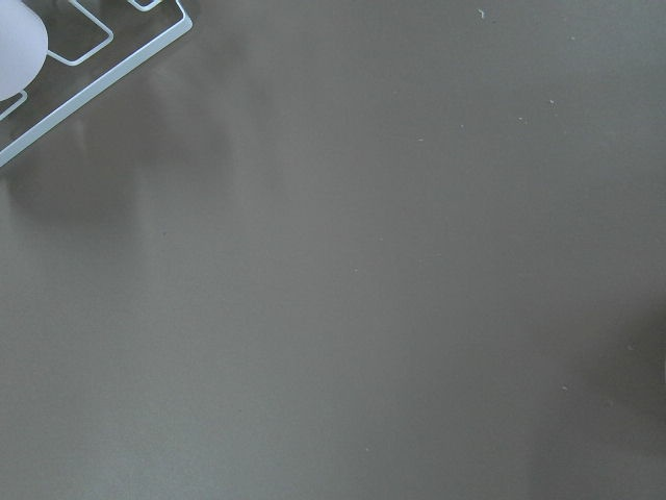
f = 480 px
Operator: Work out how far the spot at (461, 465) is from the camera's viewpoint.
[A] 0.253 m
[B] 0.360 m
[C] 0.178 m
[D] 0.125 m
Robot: B
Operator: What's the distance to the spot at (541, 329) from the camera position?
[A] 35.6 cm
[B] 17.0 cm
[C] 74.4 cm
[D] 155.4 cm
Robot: A
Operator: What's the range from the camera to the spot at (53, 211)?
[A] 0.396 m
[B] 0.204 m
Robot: A
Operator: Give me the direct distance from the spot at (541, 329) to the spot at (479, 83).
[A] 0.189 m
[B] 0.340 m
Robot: A
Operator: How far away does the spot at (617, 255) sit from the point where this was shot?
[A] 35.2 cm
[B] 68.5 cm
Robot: A
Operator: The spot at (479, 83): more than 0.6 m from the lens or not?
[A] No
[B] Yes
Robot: A
